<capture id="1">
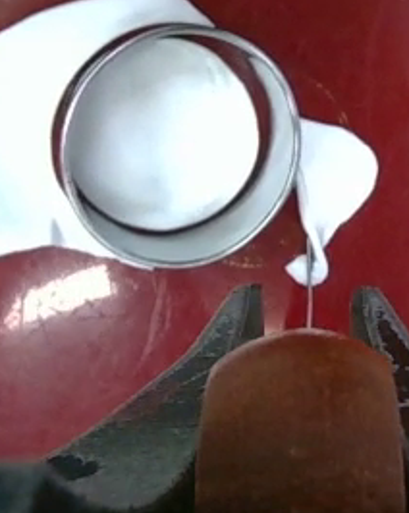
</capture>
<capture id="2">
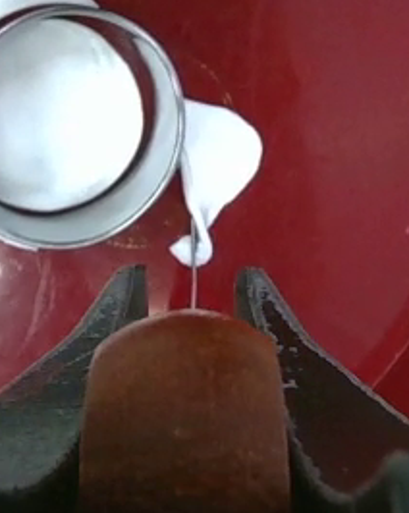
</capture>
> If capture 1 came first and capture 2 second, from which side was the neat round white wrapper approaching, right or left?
Right
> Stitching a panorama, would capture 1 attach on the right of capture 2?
No
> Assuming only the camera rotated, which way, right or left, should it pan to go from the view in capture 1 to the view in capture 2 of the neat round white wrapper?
Right
